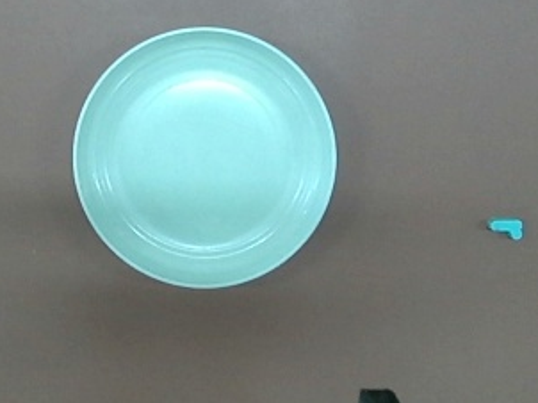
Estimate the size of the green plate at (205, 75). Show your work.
Real size: about 19.8 cm
Edges: (72, 157), (335, 157)
Apparent size = 335 - 72 = 263 px
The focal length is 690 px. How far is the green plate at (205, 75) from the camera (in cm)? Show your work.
Depth = focal length * real size / apparent size = 690 * 19.8 / 263 = 51.9 cm
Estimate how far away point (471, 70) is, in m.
0.537
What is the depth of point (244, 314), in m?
0.558
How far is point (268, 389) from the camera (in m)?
0.565
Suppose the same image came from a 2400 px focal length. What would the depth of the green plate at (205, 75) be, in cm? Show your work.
Depth = focal length * real size / apparent size = 2400 * 19.8 / 263 = 180.7 cm
